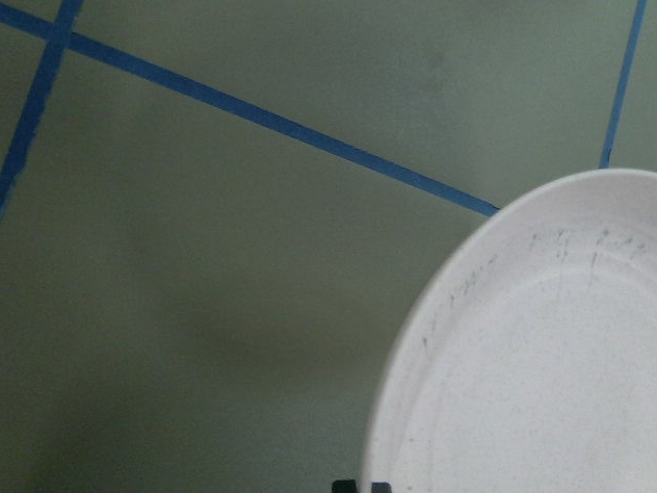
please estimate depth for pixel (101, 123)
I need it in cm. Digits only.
27.5
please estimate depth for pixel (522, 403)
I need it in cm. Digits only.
19.4
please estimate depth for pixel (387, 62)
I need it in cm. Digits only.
33.4
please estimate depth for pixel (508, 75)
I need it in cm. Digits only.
36.7
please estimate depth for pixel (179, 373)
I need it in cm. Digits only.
29.3
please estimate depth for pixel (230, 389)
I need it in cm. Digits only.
30.3
